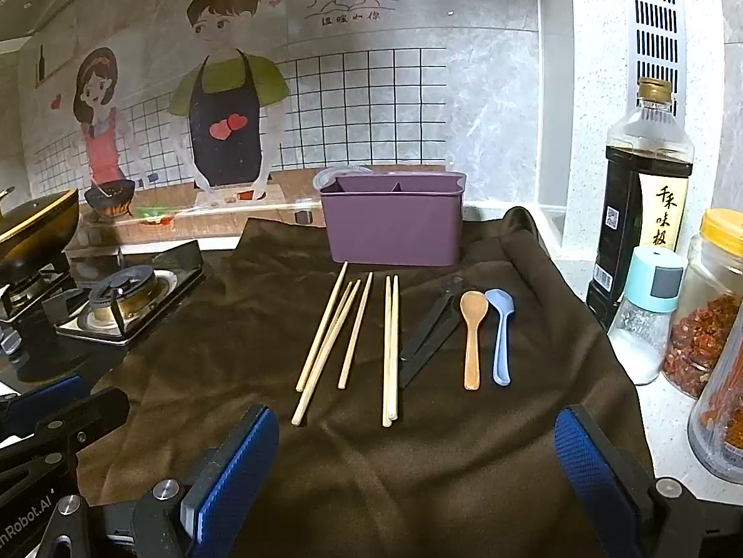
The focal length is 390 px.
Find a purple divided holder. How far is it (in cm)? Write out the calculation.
Position in the image: (391, 220)
Endpoints: (323, 215), (462, 218)
Size in the image = sqrt((462 - 323)^2 + (218 - 215)^2) = 139 px
Physical size ≈ 18.1 cm
Depth = focal length * physical size / size in the image = 390 * 18.1 / 139 = 50.8 cm
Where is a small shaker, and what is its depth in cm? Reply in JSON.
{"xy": [647, 310], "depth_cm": 27.5}
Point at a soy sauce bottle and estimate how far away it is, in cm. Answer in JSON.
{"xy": [638, 198], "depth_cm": 29.8}
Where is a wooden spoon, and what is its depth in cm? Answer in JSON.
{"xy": [472, 335], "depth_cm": 36.2}
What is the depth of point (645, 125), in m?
0.29
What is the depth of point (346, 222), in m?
0.49
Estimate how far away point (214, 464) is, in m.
0.08
